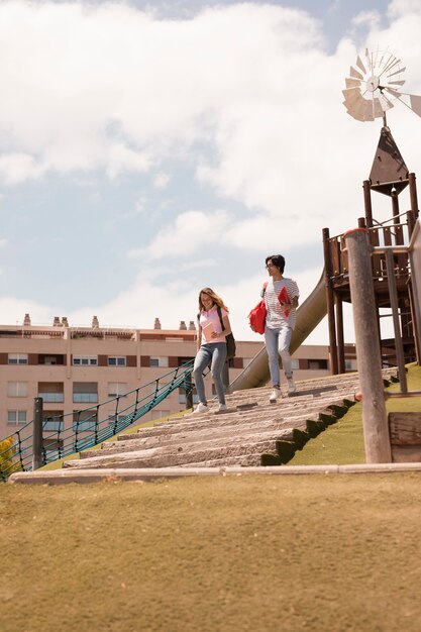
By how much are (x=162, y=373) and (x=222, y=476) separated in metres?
70.4

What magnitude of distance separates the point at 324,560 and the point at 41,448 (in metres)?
12.3

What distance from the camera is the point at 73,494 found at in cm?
625

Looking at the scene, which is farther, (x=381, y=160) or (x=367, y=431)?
(x=381, y=160)

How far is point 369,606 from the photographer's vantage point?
3.96 metres

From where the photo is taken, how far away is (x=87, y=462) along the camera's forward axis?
9.73 metres

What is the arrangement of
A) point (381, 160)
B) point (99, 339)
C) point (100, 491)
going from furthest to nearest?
point (99, 339)
point (381, 160)
point (100, 491)

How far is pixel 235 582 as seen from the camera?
429 cm

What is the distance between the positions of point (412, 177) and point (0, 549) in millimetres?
17766

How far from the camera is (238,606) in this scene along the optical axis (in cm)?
405

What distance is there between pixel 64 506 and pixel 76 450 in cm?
1122

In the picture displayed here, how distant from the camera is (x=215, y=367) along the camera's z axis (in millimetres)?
11680

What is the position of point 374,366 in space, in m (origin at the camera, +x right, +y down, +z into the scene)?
(1.34, 0.42, 6.62)

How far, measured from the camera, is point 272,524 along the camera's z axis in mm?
4902

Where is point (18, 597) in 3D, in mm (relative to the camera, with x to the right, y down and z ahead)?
(-1050, 1539, 4430)

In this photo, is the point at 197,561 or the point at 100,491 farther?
the point at 100,491

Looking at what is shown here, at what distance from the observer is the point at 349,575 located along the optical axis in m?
4.24

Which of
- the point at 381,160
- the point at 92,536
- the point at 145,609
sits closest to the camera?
the point at 145,609

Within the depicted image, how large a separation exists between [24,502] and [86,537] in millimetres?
1124

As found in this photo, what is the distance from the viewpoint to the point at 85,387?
2913 inches

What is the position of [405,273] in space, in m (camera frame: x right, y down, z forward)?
(4.55, -1.00, 18.89)

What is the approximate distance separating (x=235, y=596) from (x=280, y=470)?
2.01 metres

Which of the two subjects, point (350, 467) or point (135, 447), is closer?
point (350, 467)
